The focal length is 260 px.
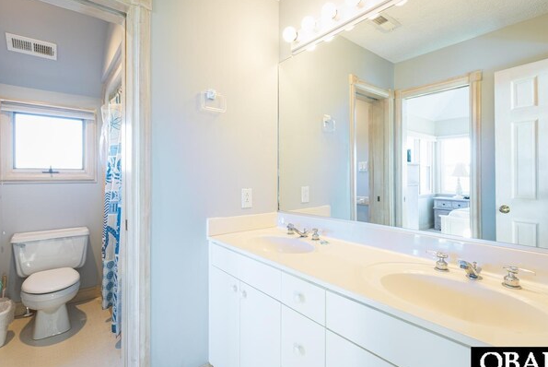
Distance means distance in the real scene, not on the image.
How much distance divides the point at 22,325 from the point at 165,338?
1.68 m

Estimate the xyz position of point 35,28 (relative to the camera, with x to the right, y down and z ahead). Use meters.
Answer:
(-1.88, -1.22, 2.02)

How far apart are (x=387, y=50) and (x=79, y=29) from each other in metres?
2.50

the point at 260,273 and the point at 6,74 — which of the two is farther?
the point at 6,74

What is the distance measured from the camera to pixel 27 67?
2.22 metres

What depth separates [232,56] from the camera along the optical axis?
5.43ft

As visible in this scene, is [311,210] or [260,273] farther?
[311,210]

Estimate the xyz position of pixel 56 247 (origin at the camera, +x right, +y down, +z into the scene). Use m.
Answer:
(-1.92, 0.56, 2.30)

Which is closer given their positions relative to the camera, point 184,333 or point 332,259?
point 332,259

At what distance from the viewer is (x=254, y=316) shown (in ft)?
4.01

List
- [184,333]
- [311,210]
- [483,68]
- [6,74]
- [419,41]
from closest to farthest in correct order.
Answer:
[483,68]
[419,41]
[184,333]
[311,210]
[6,74]

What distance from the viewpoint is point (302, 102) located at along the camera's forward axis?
184 cm

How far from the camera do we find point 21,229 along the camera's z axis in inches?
90.3

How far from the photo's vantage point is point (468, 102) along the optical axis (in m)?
1.07

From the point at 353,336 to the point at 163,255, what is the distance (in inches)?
40.4

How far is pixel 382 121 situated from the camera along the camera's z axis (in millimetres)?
1389

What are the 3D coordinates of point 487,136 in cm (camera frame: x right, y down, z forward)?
(83, -18, 103)

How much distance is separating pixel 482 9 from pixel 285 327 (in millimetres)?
1484

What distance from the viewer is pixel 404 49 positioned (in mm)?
1282

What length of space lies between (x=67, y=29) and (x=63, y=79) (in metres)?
0.48

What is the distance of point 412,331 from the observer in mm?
693

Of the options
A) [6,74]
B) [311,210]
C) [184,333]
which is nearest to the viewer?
[184,333]

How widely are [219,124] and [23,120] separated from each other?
210cm
